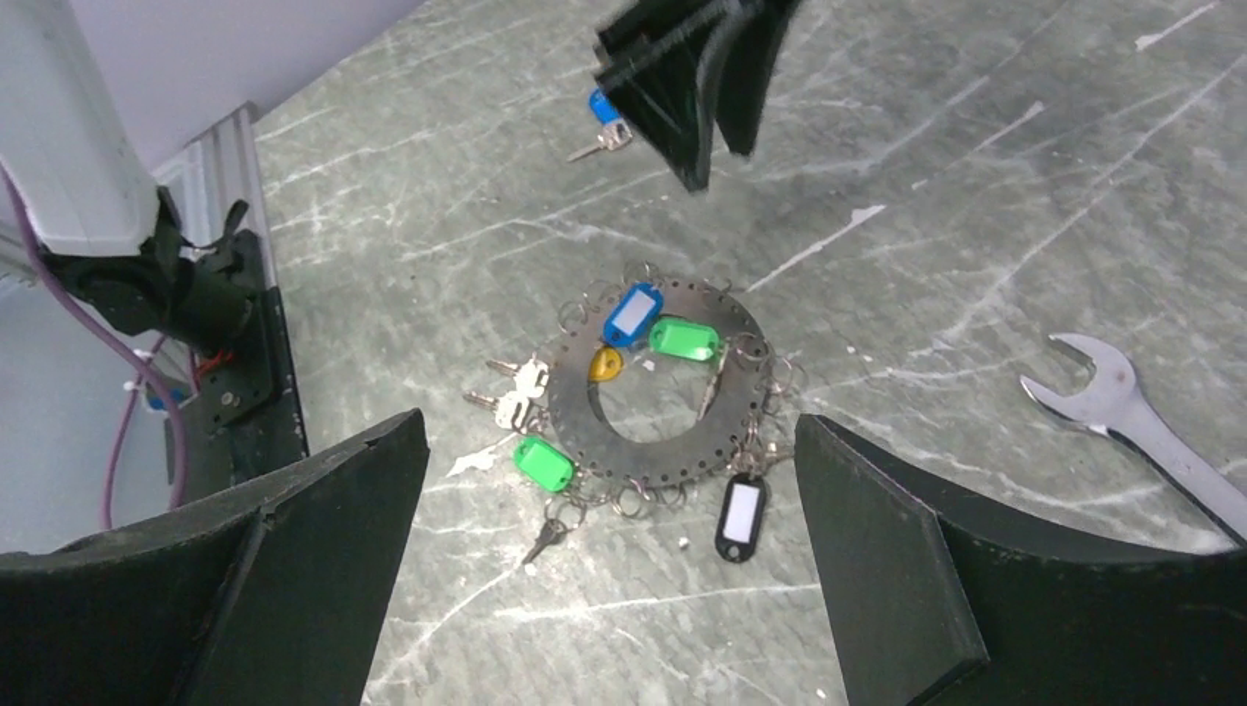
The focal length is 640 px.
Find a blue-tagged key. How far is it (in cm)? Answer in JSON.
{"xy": [638, 308], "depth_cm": 41.0}
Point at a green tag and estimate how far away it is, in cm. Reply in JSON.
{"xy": [547, 466], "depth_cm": 39.2}
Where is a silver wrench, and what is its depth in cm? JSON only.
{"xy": [1110, 411], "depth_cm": 30.4}
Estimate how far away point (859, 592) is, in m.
0.108
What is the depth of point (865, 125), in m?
0.422
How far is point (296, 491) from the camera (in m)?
0.097
